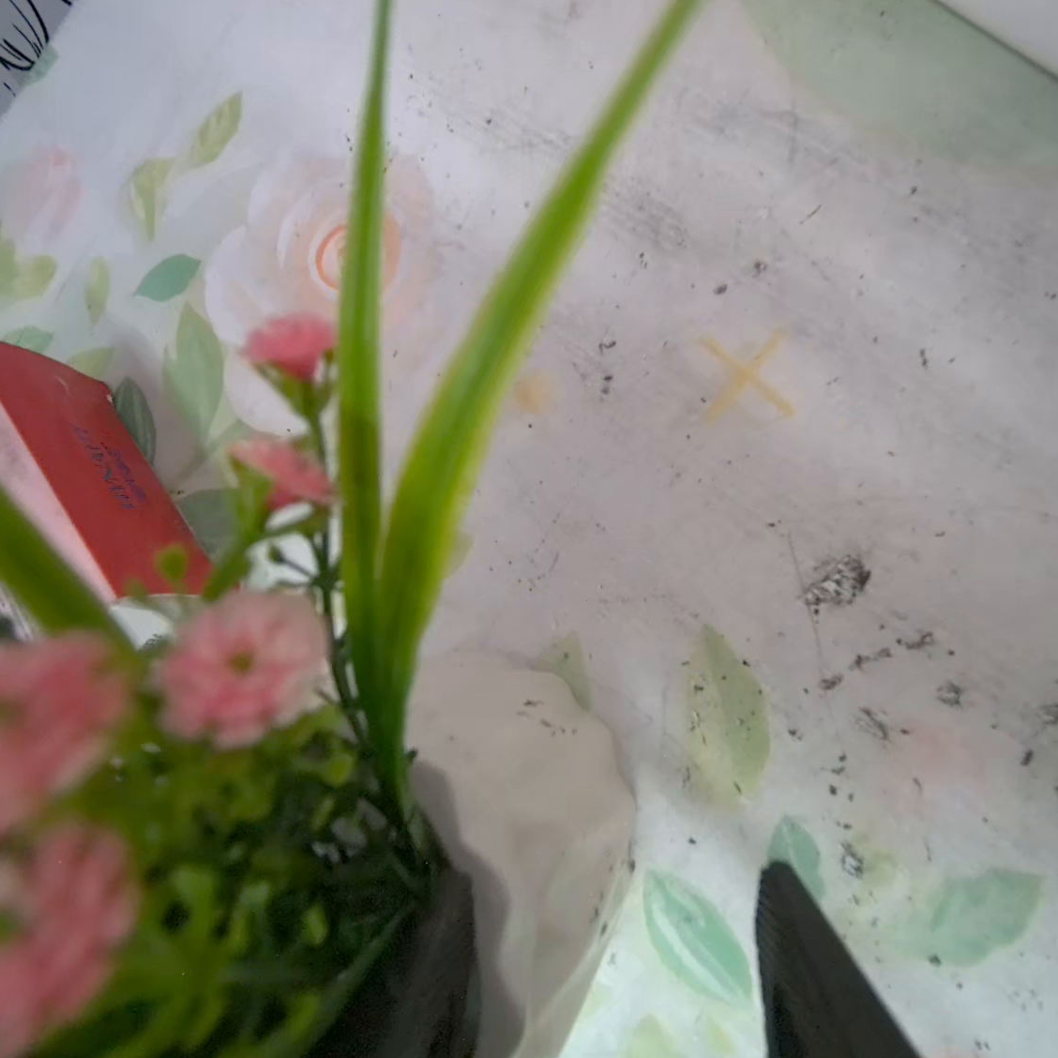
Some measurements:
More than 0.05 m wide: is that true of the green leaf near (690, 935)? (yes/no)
No.

